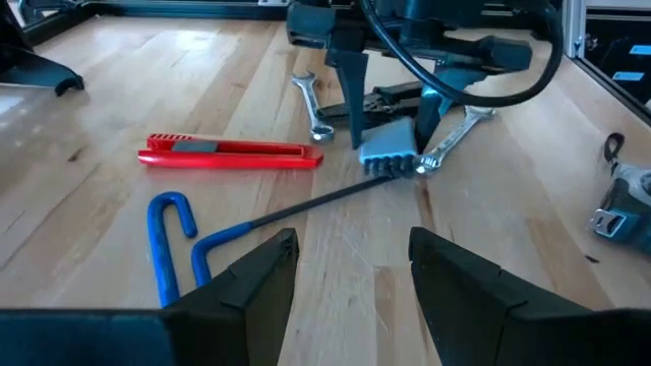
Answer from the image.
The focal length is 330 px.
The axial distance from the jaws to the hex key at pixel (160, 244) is 8 centimetres.
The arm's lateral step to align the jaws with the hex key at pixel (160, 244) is 12 centimetres left.
